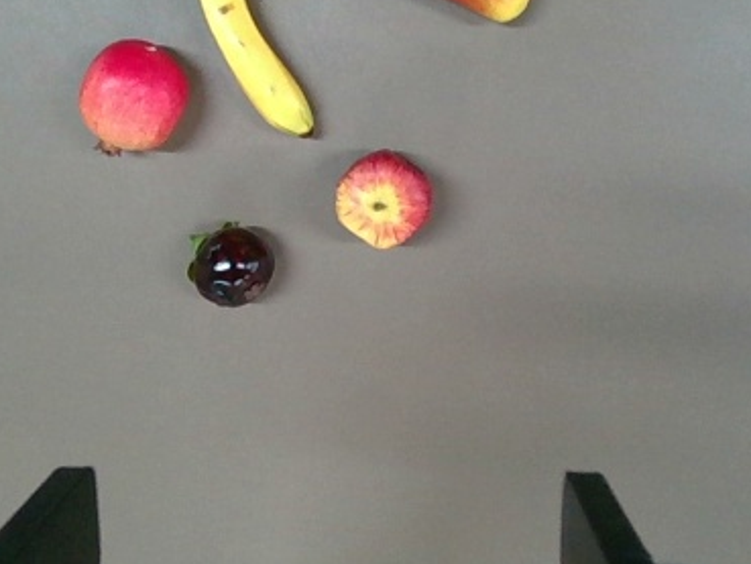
To centre the larger pinkish-red fruit located at x=135, y=88, which direction would be counterproductive to pan, left or right?
A: left
B: right
Answer: B
Which direction, right or left, would you tug the larger pinkish-red fruit located at x=135, y=88 to get it farther from the middle of the image?
A: right
B: left
Answer: B
